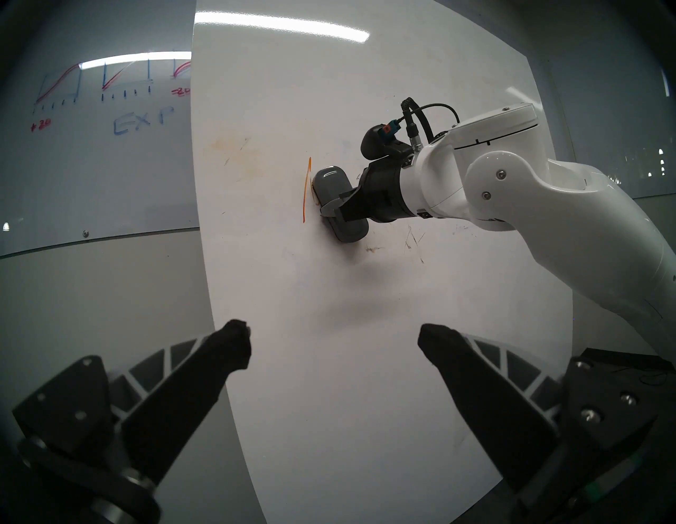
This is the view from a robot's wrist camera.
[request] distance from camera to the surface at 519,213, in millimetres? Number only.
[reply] 184
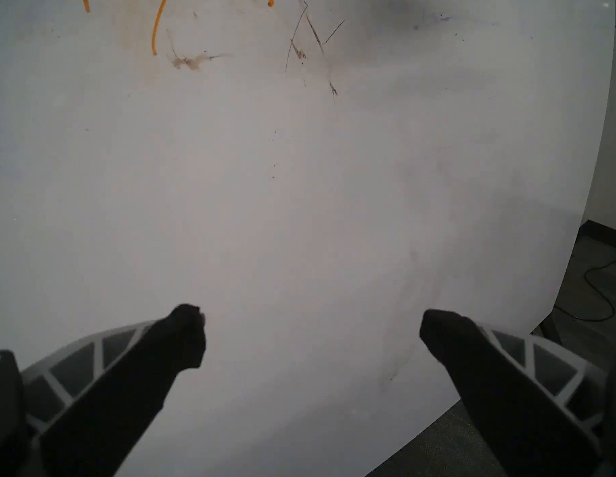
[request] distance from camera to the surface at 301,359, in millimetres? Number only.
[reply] 393
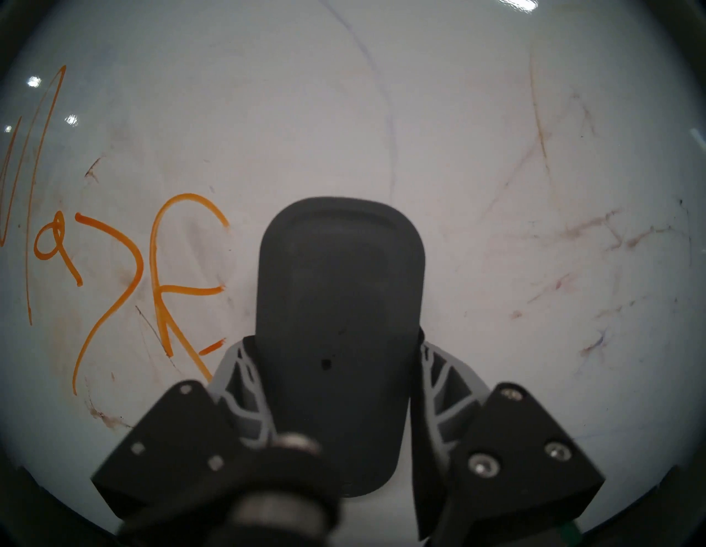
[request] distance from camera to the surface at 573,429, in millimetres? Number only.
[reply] 133
